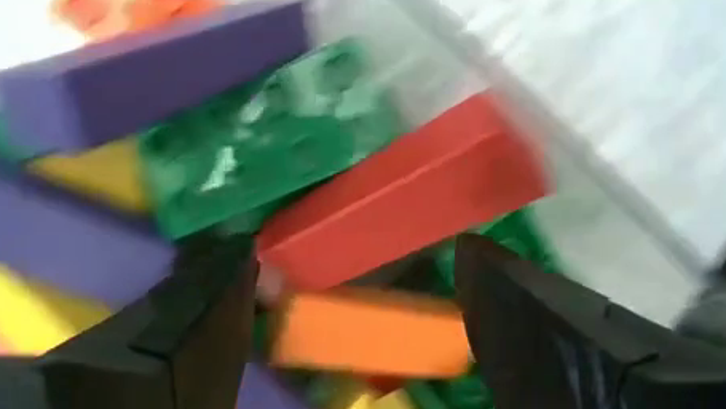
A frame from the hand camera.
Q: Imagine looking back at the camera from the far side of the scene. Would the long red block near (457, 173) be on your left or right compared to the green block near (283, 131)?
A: left
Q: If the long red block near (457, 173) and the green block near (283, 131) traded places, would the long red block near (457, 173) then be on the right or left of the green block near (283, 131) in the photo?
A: left
